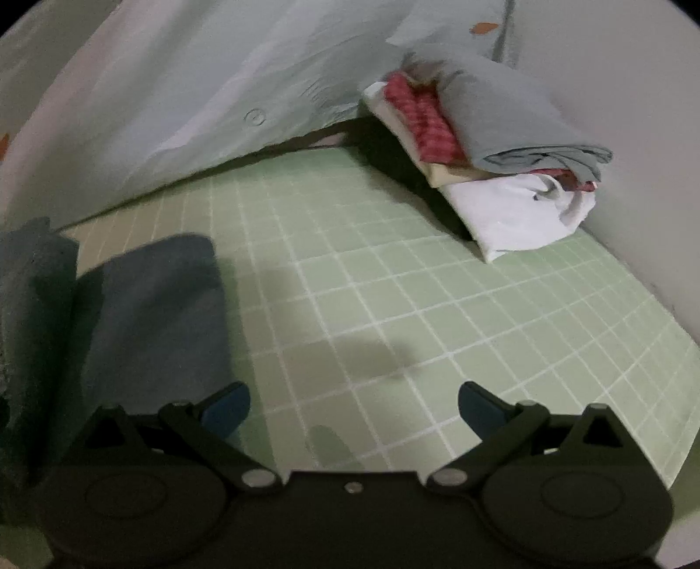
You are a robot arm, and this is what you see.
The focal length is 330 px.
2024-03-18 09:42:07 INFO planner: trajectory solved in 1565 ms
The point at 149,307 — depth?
Depth: 9 inches.
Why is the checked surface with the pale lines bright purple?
It isn't purple; it's light green.
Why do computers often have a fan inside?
A fan moves air over hot parts to keep them from overheating.
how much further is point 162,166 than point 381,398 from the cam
Depth difference is 7 inches.
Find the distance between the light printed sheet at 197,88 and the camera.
12 inches.
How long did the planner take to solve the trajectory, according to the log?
1565 ms
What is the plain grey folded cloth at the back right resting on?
Other folded fabrics, including red and white ones.
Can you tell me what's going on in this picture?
A gripper with two dark fingers faces a green surface with a pale grid, with a pile of folded fabric near the wall and dark grey cloth on the left.
